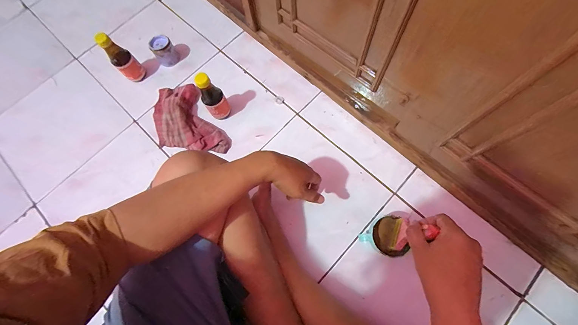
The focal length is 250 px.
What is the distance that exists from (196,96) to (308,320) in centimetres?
57.2

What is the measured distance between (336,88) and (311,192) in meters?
0.31

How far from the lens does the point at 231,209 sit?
40.7 centimetres

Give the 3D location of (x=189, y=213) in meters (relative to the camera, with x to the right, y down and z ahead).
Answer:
(-0.131, 0.067, 0.336)

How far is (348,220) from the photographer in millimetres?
565

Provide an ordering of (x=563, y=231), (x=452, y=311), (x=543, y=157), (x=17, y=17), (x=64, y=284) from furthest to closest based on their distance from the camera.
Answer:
(x=17, y=17) > (x=563, y=231) > (x=543, y=157) > (x=452, y=311) > (x=64, y=284)

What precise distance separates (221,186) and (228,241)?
10.4 cm

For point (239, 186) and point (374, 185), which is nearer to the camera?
point (239, 186)

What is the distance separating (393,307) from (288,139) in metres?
0.42

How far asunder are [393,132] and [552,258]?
0.38m

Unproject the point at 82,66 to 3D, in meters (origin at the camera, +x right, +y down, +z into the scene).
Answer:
(-0.636, -0.297, 0.785)

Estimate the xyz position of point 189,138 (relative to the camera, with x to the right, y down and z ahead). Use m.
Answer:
(-0.244, -0.060, 0.622)

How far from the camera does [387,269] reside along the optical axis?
1.695ft

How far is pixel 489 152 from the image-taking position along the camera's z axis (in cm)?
41.2

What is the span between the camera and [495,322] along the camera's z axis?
0.49 meters

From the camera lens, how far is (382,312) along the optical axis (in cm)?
50.1

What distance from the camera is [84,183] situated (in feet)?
2.16

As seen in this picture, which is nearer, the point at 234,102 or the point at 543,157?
the point at 543,157

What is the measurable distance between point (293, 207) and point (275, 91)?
1.028 feet

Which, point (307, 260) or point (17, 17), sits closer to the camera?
point (307, 260)

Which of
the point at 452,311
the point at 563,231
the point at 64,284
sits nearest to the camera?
the point at 64,284

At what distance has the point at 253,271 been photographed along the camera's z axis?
41.9cm

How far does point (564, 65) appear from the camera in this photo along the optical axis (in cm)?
26.0
